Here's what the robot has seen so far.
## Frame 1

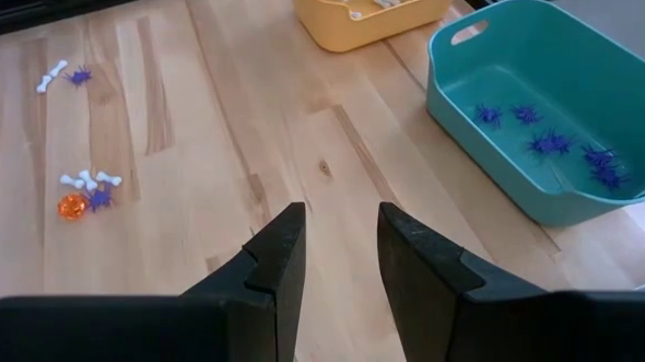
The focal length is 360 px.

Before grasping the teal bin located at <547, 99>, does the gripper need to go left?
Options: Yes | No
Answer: No
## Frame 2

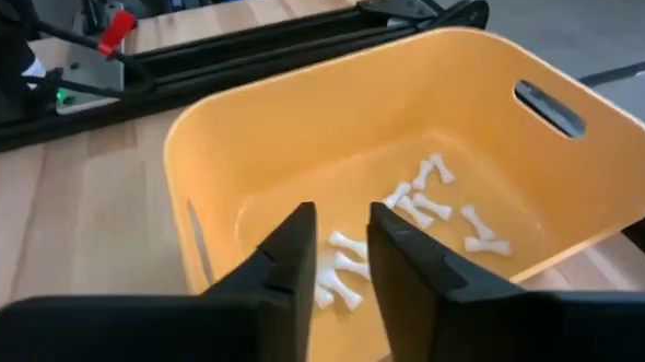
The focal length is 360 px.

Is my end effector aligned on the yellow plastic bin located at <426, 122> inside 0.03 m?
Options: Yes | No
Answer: No
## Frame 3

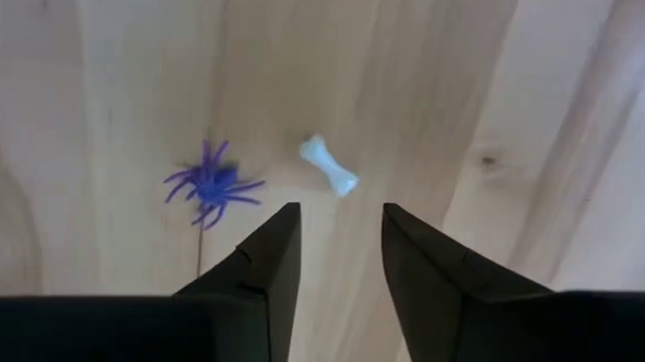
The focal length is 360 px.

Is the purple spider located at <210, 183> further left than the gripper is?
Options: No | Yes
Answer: Yes
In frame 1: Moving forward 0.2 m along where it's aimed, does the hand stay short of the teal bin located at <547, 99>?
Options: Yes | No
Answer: Yes
